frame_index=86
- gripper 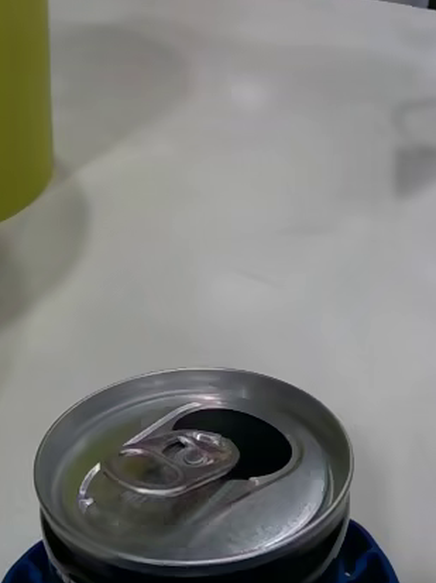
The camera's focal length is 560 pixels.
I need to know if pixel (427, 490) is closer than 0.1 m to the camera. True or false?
false
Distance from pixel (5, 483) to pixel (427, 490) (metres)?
0.180 m
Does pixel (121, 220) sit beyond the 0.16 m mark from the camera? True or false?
true
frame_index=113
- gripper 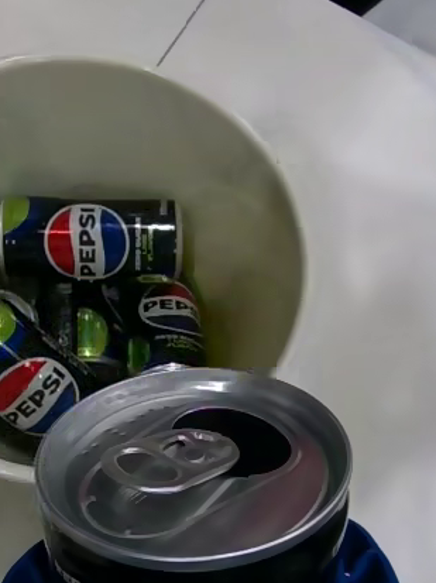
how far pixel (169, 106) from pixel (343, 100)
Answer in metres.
0.371 m
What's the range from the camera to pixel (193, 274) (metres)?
0.376 m
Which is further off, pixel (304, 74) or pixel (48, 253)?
pixel (304, 74)
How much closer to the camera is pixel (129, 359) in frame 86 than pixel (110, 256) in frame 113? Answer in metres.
0.053 m
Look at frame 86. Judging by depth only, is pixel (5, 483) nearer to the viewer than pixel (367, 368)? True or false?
true
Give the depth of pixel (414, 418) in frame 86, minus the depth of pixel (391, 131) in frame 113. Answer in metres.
-0.353 m
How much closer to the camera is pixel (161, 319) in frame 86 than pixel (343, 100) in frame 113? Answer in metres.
0.323 m
